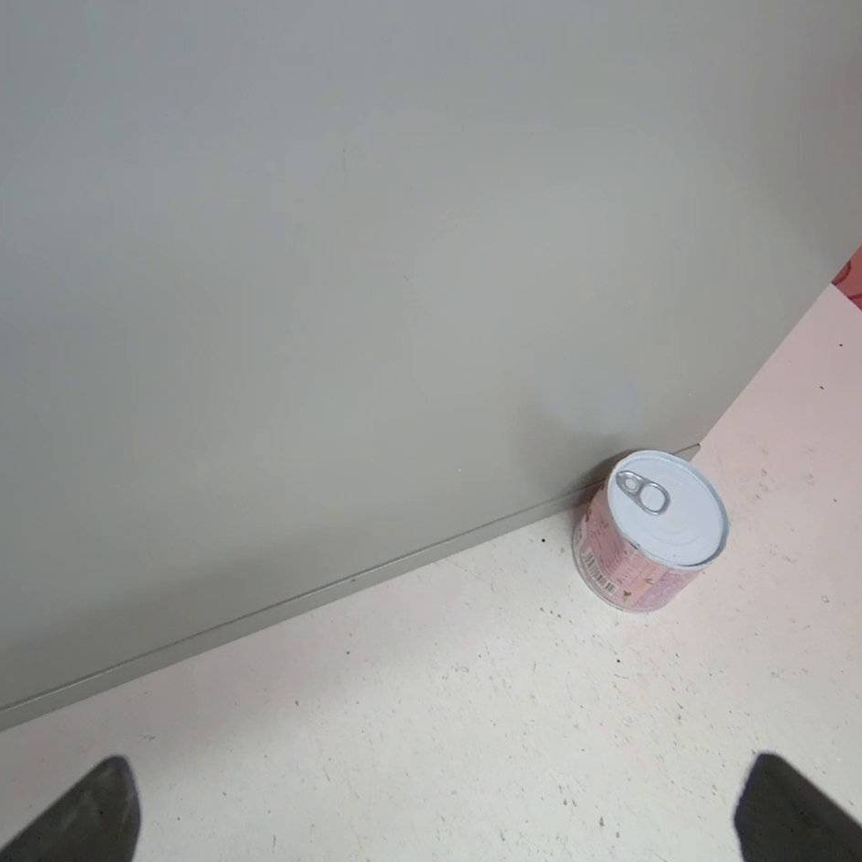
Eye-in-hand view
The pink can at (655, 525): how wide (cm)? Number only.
9.4

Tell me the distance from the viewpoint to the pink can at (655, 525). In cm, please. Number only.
35.7

